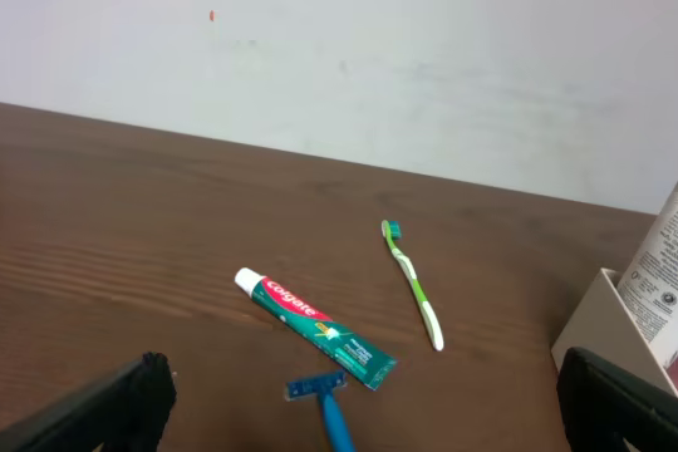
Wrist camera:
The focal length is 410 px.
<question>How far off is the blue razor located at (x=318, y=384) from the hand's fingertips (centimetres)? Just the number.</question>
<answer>20.1</answer>
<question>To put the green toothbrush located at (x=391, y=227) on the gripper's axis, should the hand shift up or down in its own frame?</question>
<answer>down</answer>
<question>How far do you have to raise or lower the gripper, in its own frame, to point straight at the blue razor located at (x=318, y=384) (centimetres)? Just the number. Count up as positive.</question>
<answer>-14.9</answer>
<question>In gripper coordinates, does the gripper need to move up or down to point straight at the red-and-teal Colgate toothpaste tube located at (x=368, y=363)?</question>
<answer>down</answer>
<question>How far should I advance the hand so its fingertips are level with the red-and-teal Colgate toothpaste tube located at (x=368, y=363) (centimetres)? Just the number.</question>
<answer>14.9</answer>
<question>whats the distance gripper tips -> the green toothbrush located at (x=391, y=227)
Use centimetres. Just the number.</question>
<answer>36.2</answer>
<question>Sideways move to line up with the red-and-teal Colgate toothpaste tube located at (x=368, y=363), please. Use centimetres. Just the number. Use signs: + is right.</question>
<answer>+0.9</answer>
